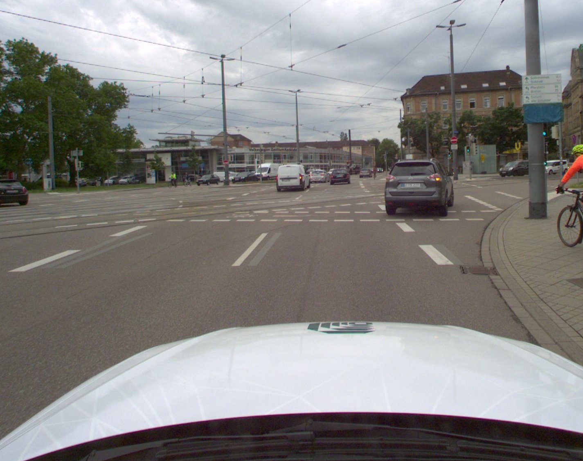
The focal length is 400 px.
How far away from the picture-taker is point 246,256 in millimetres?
7045

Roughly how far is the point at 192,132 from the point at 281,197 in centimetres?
2819

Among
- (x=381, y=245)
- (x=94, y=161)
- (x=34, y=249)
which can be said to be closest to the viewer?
(x=381, y=245)

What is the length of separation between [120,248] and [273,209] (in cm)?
678

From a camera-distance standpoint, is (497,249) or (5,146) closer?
(497,249)

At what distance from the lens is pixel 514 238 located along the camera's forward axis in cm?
751

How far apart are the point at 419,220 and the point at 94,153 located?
200 feet

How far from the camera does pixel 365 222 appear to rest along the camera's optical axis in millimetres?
10476

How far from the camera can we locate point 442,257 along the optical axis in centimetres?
636

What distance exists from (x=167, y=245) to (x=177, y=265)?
1699 mm

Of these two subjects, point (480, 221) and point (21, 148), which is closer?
point (480, 221)

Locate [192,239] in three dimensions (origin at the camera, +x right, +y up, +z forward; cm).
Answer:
(-202, -15, 874)

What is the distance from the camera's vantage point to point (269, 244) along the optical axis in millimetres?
8068

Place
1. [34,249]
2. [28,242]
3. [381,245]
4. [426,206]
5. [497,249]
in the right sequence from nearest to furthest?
[497,249] → [381,245] → [34,249] → [28,242] → [426,206]

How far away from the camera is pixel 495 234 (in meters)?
8.16

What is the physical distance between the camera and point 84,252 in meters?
7.80

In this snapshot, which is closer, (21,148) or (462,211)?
(462,211)

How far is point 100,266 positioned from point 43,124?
2154 inches

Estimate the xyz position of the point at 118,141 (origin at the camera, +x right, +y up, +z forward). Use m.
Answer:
(-27.12, 14.21, 65.28)

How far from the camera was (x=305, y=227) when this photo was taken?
10137 mm

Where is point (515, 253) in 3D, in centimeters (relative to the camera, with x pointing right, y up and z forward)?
(378, -39, 639)

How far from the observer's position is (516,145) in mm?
62762

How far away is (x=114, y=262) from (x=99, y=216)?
7.66 meters
